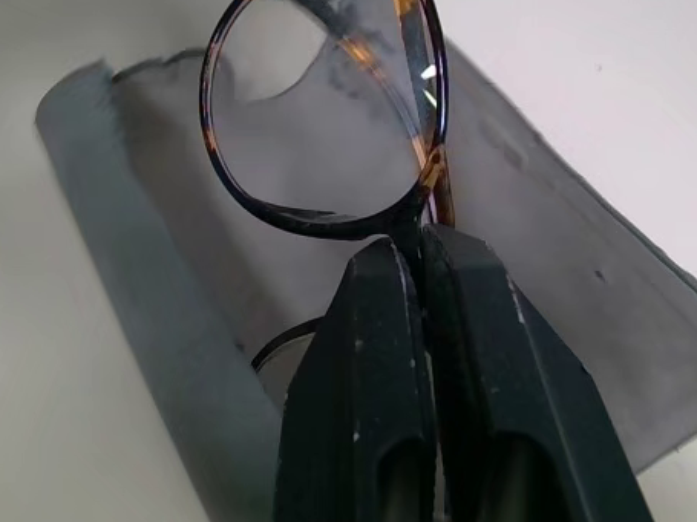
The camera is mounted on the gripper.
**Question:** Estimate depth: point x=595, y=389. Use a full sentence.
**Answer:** In camera coordinates, point x=595, y=389 has a depth of 7 cm.

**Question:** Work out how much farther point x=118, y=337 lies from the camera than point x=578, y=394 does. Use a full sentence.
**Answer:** Point x=118, y=337 is farther from the camera than point x=578, y=394 by 8 cm.

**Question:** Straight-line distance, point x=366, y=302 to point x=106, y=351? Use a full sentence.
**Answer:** The distance from point x=366, y=302 to point x=106, y=351 is 10 cm.

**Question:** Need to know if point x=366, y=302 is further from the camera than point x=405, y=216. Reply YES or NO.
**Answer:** NO

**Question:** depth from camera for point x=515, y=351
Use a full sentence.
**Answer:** Seen from the camera, point x=515, y=351 lies at a depth of 7 cm.

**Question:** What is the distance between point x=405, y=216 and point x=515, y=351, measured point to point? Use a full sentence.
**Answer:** As the crow flies, point x=405, y=216 to point x=515, y=351 is 4 cm.

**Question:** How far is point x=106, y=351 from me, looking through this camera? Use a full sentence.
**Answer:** Measured from the camera, point x=106, y=351 is 15 cm away.

